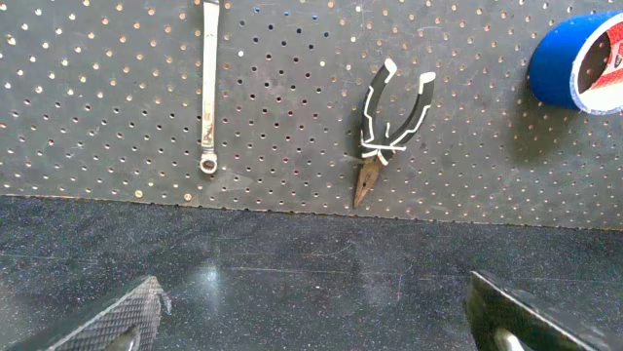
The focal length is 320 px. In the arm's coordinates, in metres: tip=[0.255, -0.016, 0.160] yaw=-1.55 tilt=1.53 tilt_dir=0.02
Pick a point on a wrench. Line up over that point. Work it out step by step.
Wrench: at (208, 88)
Going straight down, the gripper lands: below the picture
Gap right in the picture ~ -0.106 m
Gap up in the picture ~ 0.227 m
Picture right, in the arm's axes = (cos(yaw), sin(yaw)) = (cos(-1.55), sin(-1.55)) = (0.021, -1.000)
Picture up, in the arm's axes = (-sin(yaw), cos(yaw)) = (1.000, 0.021)
Move = gap right * picture right + gap up * picture up = -0.106 * (0.021, -1.000) + 0.227 * (1.000, 0.021) = (0.225, 0.111) m
New position = tip + move = (0.255, -0.016) + (0.225, 0.111) = (0.480, 0.095) m
Distance to move = sqrt(0.225**2 + 0.111**2) = 0.251 m
Lined up already (within 0.02 m)? 0.251 >= 0.02, so no
